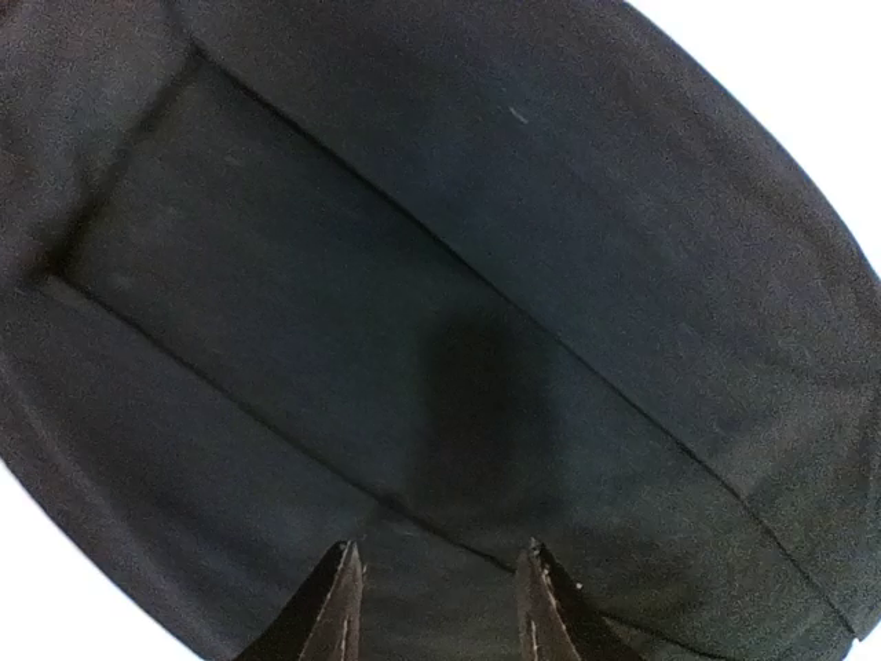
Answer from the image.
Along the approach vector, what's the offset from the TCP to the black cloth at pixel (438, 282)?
Approx. 7 centimetres
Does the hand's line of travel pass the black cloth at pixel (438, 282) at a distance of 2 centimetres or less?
No
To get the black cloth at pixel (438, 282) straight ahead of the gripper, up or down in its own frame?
Up
